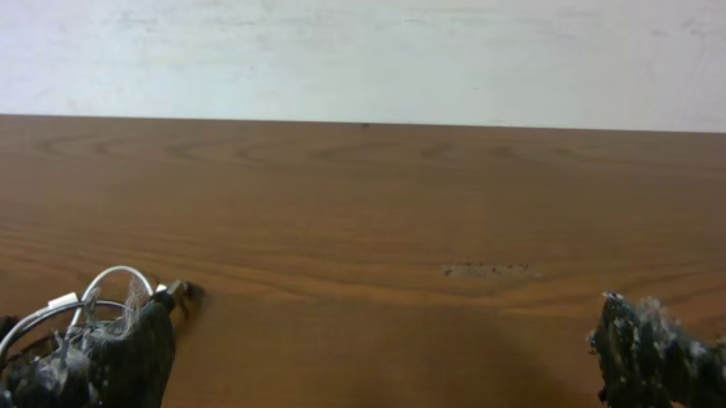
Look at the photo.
Input: How far is the point at 124,65 from where the picture was taken, in inches? Roughly is fine. Don't use digits.
Output: Twenty-four inches
Input: What's the depth to the point at 458,120, in inches? Roughly is fine. Don't use digits.
Output: Twenty-three inches
Input: Tell me the distance between the camera and the point at 571,31. In inches, please. Roughly is fine. Don't use digits.
Output: Twenty inches
Input: Estimate depth: the point at 561,129. In inches, please. Roughly is fine. Don't use digits.
Output: Twenty-three inches
Input: The point at 68,286 closer than the point at 463,188?
Output: Yep
Input: Can you tell how far the point at 378,377 is from the camera, in inches? Roughly is fine. Don't use digits.
Output: Eleven inches
Input: I need the actual distance from the point at 68,286 to the point at 561,129, not the on-screen one. In inches, please. Roughly is fine. Don't use digits.
Output: Twenty-three inches
